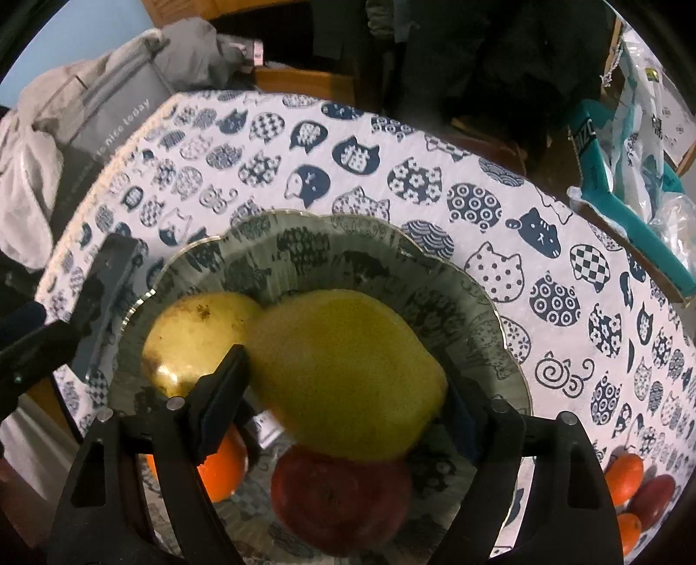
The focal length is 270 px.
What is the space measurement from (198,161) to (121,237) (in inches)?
4.65

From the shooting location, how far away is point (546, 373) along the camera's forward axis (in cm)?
12.1

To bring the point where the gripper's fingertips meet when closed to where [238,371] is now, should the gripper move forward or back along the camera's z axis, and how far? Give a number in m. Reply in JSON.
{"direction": "back", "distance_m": 0.036}

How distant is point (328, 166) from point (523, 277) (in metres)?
0.165

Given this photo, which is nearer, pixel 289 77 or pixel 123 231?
pixel 123 231

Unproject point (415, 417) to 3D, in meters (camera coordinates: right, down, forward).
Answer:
(0.025, 0.043, 0.075)

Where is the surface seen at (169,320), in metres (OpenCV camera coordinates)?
(-0.083, 0.020, 0.115)

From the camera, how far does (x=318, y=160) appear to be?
7.94 inches

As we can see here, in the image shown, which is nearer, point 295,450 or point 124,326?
point 295,450

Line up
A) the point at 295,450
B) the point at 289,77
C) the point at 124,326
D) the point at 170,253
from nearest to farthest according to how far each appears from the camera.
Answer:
the point at 295,450, the point at 124,326, the point at 170,253, the point at 289,77

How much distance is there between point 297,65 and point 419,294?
71.7 cm

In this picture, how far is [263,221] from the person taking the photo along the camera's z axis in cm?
16.5

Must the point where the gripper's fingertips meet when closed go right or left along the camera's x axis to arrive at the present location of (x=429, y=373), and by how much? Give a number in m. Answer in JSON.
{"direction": "right", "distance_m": 0.030}

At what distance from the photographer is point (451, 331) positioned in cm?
15.4

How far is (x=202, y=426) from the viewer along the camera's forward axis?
2.54 inches

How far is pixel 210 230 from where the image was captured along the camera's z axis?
21.3 centimetres

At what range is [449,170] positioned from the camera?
17.6cm

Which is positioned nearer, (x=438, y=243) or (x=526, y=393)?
(x=526, y=393)

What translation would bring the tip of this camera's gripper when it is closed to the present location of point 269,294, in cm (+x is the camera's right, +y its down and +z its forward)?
(-4.9, -2.7, 5.9)

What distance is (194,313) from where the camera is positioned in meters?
0.119

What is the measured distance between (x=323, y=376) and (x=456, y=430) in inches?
1.97

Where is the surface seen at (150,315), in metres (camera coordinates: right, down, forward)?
(-0.125, 0.023, 0.148)

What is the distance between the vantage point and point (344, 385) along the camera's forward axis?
0.251 ft

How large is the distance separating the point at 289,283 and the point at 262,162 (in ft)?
0.379

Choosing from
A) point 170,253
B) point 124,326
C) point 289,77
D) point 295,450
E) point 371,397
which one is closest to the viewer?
point 371,397

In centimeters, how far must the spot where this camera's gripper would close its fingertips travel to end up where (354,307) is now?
4.7

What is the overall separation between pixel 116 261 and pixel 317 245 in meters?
0.213
